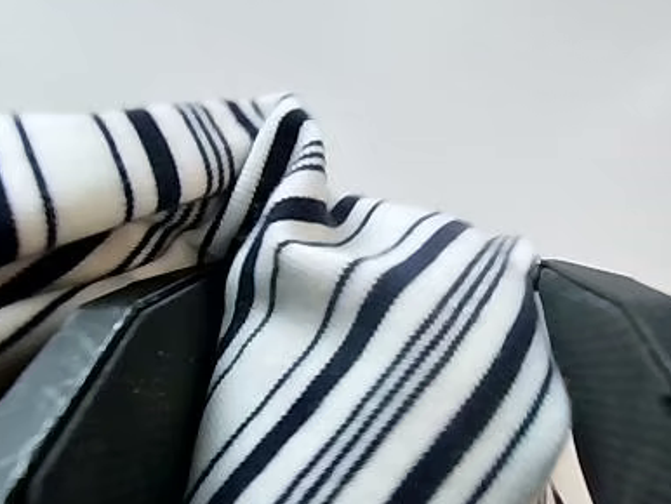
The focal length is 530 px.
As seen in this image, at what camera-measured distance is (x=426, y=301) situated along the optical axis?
0.270 feet

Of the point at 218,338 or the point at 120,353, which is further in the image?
the point at 218,338

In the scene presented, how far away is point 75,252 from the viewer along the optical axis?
0.08 meters

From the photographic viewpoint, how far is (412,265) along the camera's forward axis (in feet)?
0.28

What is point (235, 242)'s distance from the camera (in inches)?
3.72

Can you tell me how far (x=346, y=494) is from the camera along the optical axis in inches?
2.79

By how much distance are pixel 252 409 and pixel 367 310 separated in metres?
0.02

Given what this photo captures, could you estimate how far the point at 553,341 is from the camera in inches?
3.20

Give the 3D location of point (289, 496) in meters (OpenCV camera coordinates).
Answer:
(-0.006, 0.033, 0.073)

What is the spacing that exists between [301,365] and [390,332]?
0.01 m

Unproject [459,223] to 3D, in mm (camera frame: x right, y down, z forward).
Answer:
(24, -5, 99)

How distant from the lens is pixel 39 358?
0.07 meters

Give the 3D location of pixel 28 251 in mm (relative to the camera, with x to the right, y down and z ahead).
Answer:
(-40, 0, 75)

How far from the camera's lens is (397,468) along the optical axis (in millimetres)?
73

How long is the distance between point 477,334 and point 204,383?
44 mm

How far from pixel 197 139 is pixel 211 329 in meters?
0.03

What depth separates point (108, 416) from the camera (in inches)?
2.51

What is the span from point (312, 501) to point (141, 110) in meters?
0.06
